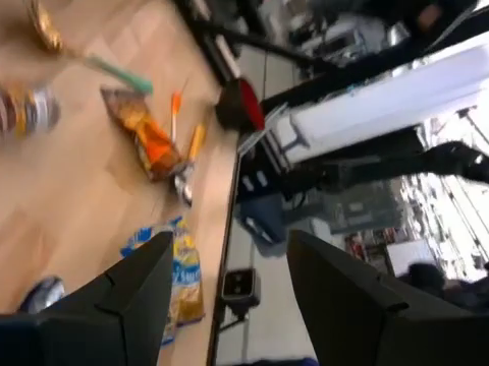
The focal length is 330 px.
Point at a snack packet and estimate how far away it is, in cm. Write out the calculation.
Location: (128, 110)
Endpoints: (116, 89), (169, 175)
Size in pixels = sqrt((169 - 116)^2 + (175 - 89)^2) = 101 px
True size ≈ 11.8 cm
Distance = focal length * true size / size in pixels = 330 * 11.8 / 101 = 38.6 cm
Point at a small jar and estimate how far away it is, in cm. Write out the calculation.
Location: (8, 110)
Endpoints: (8, 82), (10, 139)
Size in pixels = sqrt((10 - 8)^2 + (139 - 82)^2) = 57 px
True size ≈ 3.7 cm
Distance = focal length * true size / size in pixels = 330 * 3.7 / 57 = 21.4 cm
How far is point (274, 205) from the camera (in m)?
1.785
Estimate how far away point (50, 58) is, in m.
0.305
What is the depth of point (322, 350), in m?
0.084
